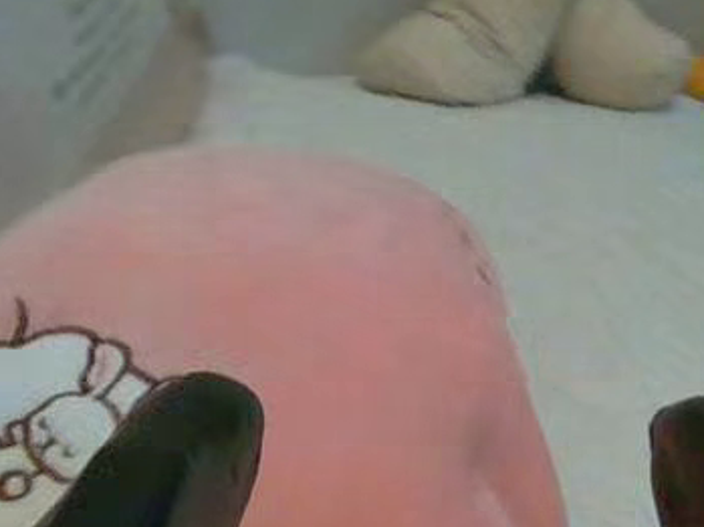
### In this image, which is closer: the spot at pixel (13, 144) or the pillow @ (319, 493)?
the pillow @ (319, 493)

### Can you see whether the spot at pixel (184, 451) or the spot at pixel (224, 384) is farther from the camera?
the spot at pixel (224, 384)

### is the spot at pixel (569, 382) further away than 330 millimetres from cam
yes

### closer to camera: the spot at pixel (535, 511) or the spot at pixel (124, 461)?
the spot at pixel (124, 461)

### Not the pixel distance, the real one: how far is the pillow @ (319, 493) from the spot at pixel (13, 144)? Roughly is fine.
323 millimetres

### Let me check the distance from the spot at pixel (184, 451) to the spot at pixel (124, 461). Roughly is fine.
6 millimetres

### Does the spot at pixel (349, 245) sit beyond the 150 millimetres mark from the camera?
yes

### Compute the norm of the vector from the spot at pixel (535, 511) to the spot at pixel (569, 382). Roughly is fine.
244 millimetres

